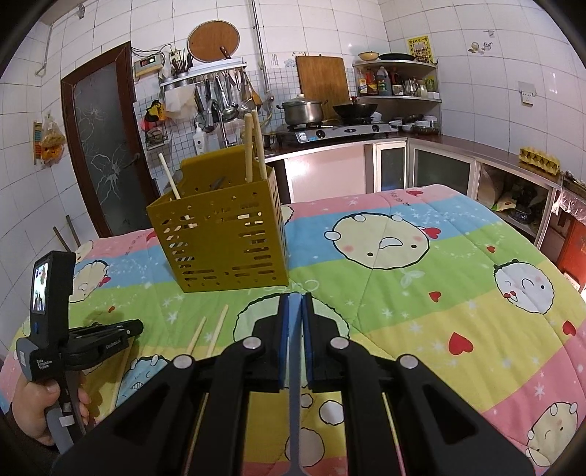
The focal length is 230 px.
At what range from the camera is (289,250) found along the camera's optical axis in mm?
327

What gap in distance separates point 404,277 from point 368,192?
4.311 ft

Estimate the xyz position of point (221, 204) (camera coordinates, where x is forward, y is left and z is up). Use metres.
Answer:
(0.222, 0.074, 0.037)

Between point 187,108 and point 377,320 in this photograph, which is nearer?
point 377,320

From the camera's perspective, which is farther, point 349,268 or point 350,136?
point 350,136

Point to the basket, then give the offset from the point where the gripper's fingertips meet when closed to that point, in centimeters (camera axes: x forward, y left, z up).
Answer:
(223, 241), offset (11.5, 7.9, 3.5)

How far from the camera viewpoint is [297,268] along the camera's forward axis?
0.291 meters

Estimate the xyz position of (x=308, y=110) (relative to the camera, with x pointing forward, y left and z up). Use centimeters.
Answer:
(116.9, -8.7, 76.6)

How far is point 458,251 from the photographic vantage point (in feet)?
0.811

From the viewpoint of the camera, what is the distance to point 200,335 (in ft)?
0.702

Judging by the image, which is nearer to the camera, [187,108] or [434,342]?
[434,342]

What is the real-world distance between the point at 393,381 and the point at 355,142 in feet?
4.314

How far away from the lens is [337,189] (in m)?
1.356

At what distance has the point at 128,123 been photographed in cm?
108.4

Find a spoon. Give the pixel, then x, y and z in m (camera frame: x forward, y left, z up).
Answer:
(294, 403), at (0.091, 0.000, -0.081)

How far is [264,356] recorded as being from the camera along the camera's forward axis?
0.243 feet

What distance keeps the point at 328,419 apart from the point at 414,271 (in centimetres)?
19.0

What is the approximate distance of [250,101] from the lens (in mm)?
1300

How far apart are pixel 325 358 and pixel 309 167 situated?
1220 millimetres
